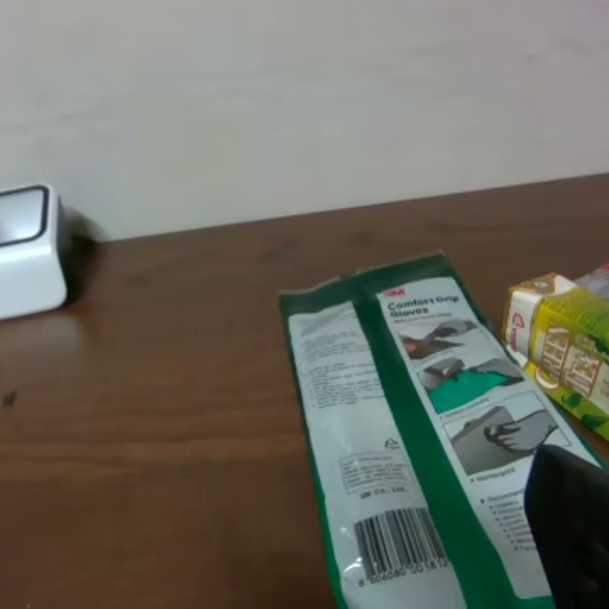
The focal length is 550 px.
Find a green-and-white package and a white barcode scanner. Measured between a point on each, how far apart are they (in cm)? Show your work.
Green-and-white package: pixel (432, 420), depth: about 30.7 cm
White barcode scanner: pixel (17, 229), depth: about 50.6 cm
Difference in the image plane: about 34.0 cm
Depth difference = 50.6 - 30.7 = 19.9 cm
Total distance = sqrt(difference in the image plane^2 + depth difference^2) = sqrt(34.0^2 + 19.9^2) = 39.4 cm
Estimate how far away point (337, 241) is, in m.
0.549
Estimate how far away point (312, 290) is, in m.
0.466
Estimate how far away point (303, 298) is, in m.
0.455
